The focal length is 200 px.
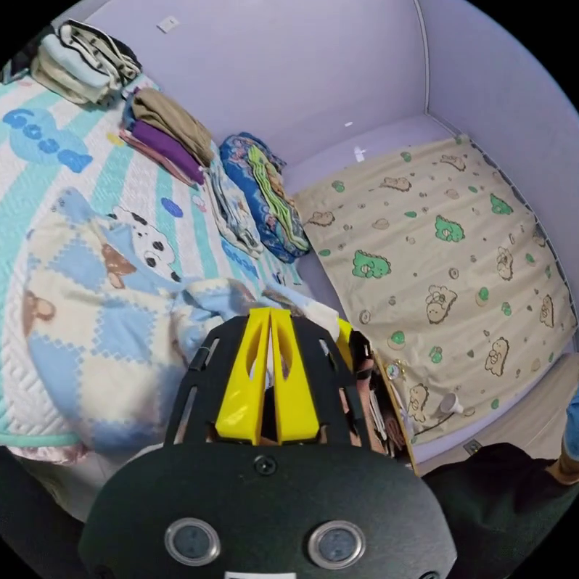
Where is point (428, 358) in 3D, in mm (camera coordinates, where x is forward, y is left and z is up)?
(1187, -979, -454)

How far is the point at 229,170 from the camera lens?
1.341 metres

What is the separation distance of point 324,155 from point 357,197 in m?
0.770

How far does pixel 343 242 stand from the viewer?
154.9 centimetres

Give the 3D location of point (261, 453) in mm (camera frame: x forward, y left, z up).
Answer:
(45, 7, -46)

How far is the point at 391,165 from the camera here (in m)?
1.601

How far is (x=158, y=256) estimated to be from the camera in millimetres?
382

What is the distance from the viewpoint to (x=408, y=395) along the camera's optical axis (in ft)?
3.687

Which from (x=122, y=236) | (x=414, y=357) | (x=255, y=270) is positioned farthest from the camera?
(x=414, y=357)

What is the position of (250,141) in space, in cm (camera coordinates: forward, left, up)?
(155.4, 31.7, 134.4)

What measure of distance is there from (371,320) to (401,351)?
30.8 centimetres

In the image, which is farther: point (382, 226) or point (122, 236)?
point (382, 226)

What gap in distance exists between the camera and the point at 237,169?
134.5 centimetres

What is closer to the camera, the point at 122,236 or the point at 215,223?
the point at 122,236

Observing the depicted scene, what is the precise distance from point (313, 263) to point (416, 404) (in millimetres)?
1337

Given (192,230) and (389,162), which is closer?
(192,230)

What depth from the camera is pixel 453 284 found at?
122.4 cm

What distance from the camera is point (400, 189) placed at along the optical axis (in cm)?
151.6

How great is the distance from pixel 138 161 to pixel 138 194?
0.538ft

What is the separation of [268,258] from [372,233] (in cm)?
83.3

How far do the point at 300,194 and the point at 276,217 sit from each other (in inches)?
29.24

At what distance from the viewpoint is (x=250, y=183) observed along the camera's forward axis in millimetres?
1315

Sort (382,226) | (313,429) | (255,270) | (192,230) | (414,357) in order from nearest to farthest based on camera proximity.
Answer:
(313,429), (192,230), (255,270), (414,357), (382,226)
